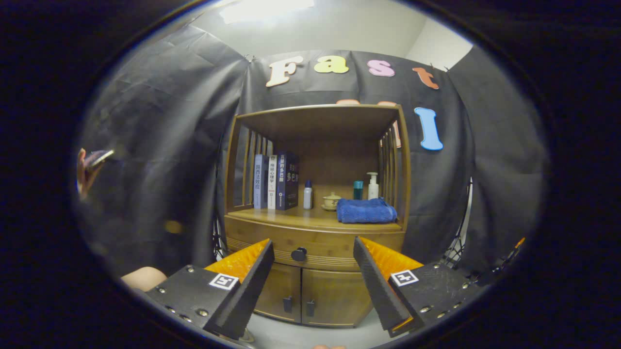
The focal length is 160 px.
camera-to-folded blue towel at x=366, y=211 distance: 16.9 inches
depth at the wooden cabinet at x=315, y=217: 20.1 inches
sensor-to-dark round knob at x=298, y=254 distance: 14.1 inches
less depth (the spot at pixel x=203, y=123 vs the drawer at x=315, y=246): the drawer at x=315, y=246
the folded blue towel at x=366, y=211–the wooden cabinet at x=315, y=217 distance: 6.7 inches
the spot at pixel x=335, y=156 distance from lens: 30.1 inches
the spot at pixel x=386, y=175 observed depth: 23.9 inches
